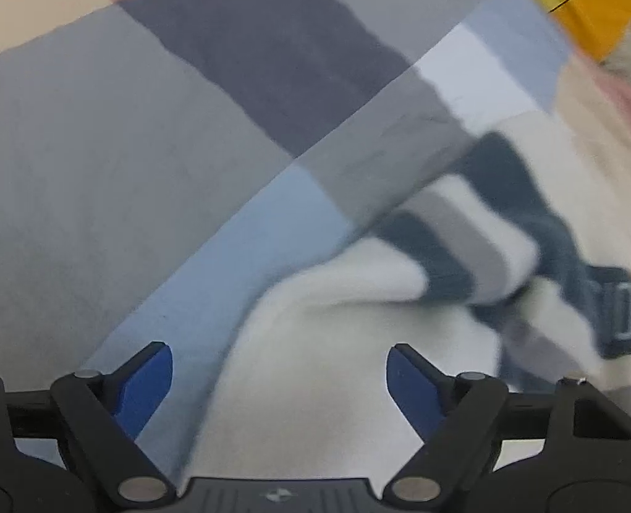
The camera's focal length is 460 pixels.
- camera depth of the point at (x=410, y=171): 30.2 cm
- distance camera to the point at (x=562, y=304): 32.0 cm
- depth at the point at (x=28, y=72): 19.7 cm
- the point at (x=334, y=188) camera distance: 26.5 cm
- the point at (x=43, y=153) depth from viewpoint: 18.7 cm
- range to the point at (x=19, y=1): 20.7 cm
